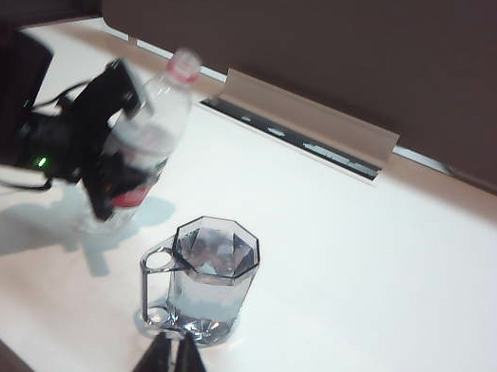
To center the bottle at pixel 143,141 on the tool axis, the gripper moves 2.7 in left and 4.0 in down.
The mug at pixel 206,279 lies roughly 10.7 in from the fingertips.
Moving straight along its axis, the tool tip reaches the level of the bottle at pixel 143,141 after 12.3 in.
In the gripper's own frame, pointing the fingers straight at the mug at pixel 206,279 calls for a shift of 0.1 in left and 7.0 in down.
